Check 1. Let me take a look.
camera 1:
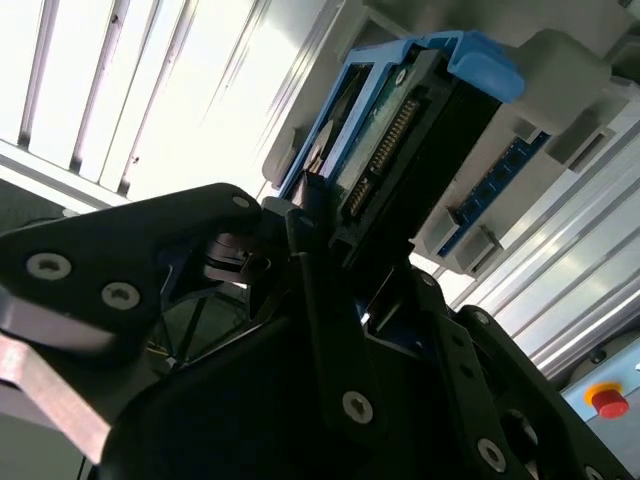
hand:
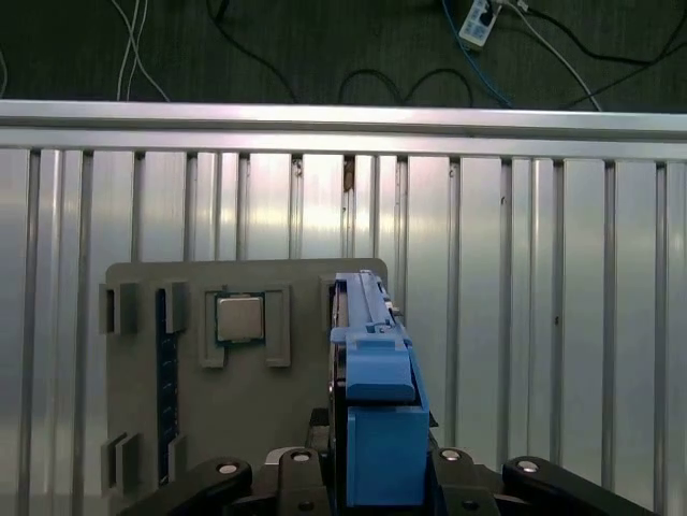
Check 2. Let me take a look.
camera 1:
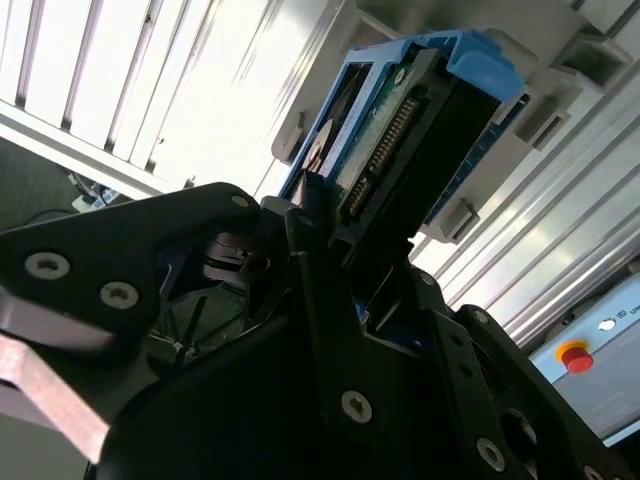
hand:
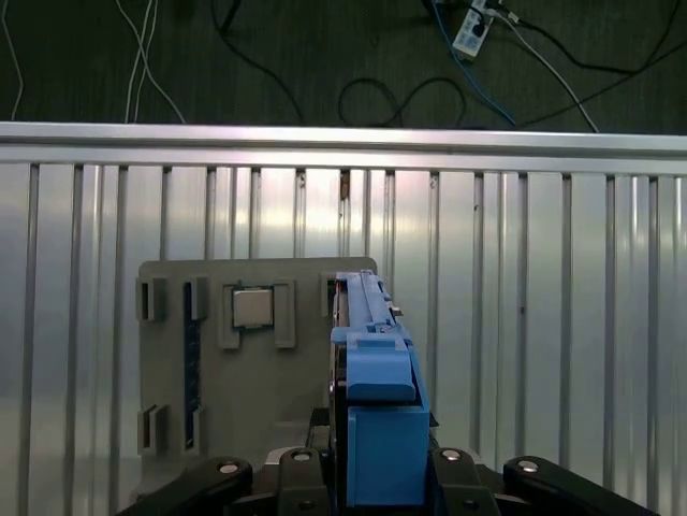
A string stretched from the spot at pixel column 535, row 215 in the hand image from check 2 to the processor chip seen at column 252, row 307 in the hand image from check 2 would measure 26.4 cm.
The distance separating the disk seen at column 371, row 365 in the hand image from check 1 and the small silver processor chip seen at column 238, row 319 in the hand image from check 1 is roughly 20.8 cm.
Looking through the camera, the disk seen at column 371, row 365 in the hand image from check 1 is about 11.1 cm away.
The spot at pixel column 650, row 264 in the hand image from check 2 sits 38.1 cm from the camera.
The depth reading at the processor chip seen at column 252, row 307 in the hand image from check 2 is 36.1 cm.
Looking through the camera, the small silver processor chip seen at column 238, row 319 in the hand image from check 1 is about 30.3 cm away.
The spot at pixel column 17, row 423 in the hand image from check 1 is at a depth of 31.8 cm.
